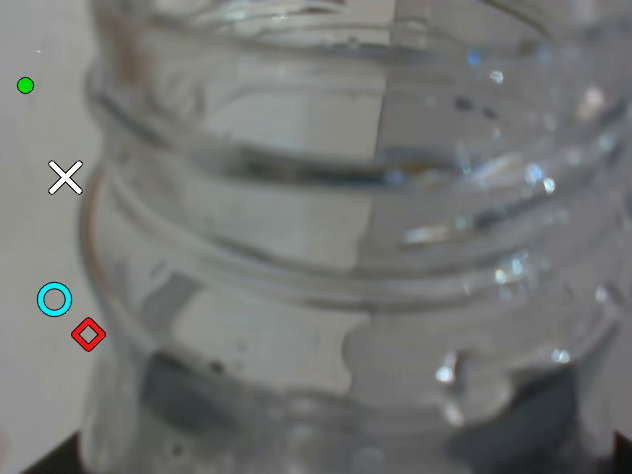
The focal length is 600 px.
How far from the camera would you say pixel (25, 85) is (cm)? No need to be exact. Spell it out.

twenty-one centimetres

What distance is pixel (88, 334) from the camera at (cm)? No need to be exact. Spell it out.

twenty-five centimetres

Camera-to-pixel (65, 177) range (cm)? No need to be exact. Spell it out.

twenty-four centimetres

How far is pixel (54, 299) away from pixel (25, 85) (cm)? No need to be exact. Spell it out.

eight centimetres

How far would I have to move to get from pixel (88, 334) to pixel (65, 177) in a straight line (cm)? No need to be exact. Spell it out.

six centimetres

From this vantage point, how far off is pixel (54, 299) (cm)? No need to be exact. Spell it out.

twenty-four centimetres

